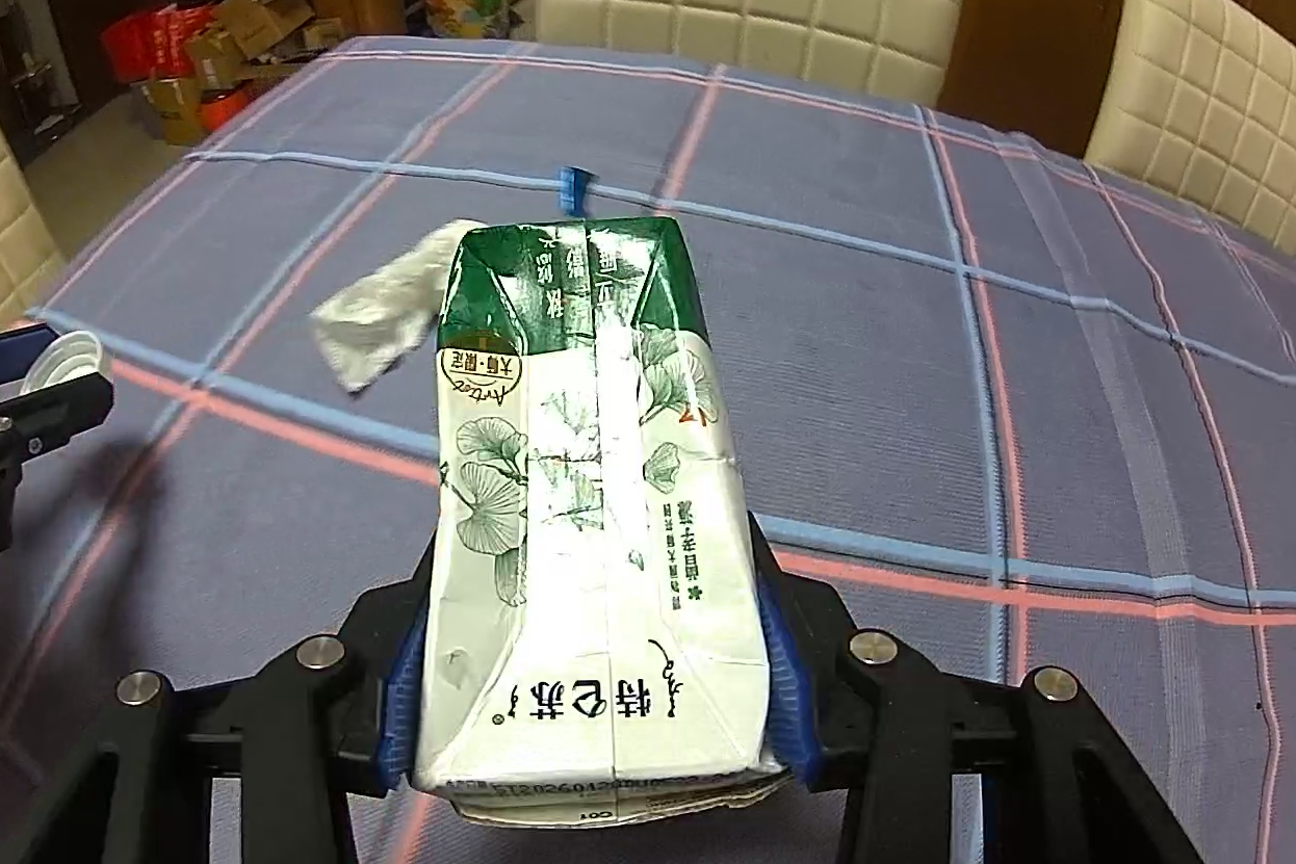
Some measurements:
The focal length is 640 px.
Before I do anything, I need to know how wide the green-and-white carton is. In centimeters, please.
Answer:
That'd be about 4.8 cm.
